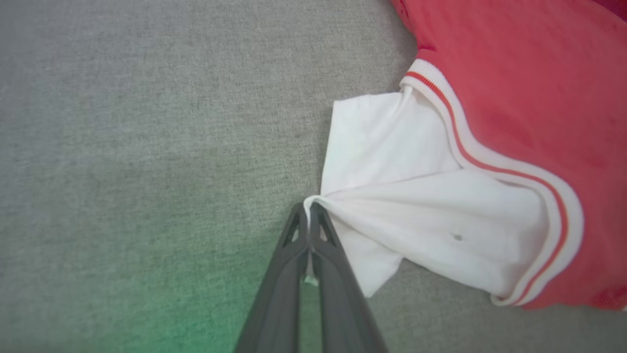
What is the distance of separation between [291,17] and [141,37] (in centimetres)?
8.3

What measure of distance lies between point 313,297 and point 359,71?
0.113 m

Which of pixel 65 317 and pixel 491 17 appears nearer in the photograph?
pixel 65 317

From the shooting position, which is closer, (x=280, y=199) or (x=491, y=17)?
(x=280, y=199)

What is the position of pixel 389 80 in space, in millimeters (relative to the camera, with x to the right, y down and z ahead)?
(42, -49, 131)

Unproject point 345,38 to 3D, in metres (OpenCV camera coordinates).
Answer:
(0.019, -0.076, 0.138)

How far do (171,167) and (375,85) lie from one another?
0.107 m

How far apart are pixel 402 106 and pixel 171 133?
111 mm

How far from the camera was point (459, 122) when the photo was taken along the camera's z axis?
0.124m

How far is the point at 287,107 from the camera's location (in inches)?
4.60

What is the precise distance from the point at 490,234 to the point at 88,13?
0.785 feet

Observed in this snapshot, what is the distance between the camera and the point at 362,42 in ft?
0.456

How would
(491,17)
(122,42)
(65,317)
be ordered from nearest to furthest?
1. (65,317)
2. (122,42)
3. (491,17)

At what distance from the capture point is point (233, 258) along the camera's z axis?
3.66 inches

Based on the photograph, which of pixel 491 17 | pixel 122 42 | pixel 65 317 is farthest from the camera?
pixel 491 17

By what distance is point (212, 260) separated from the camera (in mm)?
92

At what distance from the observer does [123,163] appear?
0.328ft

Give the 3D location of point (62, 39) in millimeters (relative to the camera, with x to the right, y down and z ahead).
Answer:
(-133, -69, 118)

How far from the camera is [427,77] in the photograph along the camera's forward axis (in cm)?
12.6

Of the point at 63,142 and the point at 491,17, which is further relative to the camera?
the point at 491,17

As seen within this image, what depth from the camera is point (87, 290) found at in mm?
86

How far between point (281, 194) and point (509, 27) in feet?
0.663

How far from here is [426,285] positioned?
0.099 m
